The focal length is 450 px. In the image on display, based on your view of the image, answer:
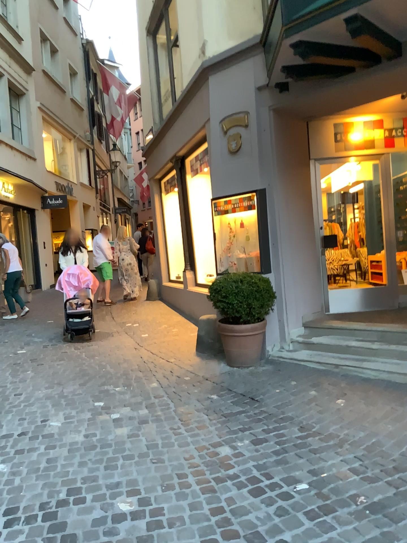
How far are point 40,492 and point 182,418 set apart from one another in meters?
1.25

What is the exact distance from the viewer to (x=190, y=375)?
4.63 m

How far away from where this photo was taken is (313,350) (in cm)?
491

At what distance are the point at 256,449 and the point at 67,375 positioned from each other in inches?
98.6

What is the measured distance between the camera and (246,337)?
15.5ft

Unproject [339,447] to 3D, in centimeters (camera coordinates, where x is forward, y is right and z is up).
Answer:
(292, 88, -118)

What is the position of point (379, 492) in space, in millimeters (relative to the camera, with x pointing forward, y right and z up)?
(2404, 943, -1207)

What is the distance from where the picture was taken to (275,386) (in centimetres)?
417

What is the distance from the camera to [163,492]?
2.49 meters

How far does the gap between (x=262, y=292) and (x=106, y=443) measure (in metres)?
2.28

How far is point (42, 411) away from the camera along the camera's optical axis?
3.74m

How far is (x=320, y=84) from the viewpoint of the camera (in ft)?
14.8

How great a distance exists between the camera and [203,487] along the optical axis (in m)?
2.52

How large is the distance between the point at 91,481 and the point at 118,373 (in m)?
2.16

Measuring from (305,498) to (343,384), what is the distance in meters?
1.91

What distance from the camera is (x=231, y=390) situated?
13.5 feet

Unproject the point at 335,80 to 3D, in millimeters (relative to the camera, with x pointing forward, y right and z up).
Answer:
(4434, 1302, 1818)
